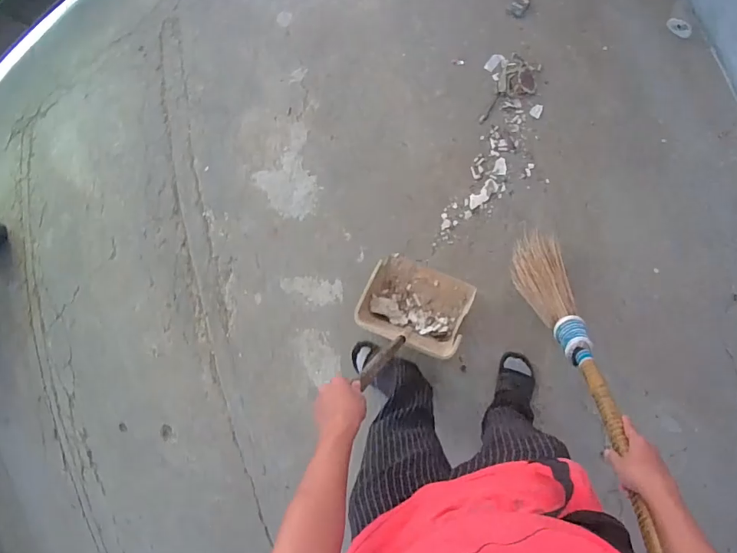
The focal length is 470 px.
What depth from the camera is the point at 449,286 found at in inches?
49.86

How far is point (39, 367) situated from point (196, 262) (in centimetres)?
106.7

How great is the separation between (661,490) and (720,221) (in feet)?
3.739

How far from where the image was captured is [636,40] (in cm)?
124.5

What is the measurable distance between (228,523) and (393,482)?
3.818 feet

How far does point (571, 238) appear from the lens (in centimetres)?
130.1

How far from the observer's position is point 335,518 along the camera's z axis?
0.450 meters

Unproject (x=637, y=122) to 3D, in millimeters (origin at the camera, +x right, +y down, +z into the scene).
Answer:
(835, -510, 1268)

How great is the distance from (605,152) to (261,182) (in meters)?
1.088

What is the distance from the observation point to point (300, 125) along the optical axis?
1.490m

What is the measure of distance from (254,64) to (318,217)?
0.637 meters

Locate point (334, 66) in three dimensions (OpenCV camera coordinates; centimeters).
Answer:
(-12.8, -69.3, 145.3)

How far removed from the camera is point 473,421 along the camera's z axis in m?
1.334

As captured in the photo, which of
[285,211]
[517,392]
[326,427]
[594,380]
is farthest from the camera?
[285,211]

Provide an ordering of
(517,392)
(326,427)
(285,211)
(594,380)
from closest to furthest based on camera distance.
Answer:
(326,427) → (594,380) → (517,392) → (285,211)

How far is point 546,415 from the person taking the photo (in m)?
1.245

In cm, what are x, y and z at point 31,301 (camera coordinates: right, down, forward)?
(-159.5, 7.9, 179.6)

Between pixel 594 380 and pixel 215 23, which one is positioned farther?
pixel 215 23

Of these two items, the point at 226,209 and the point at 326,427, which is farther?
the point at 226,209

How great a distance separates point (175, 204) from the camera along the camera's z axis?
1.612m

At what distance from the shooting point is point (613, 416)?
623 millimetres

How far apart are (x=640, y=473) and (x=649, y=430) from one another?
89.0 centimetres

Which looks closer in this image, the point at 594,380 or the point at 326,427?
the point at 326,427
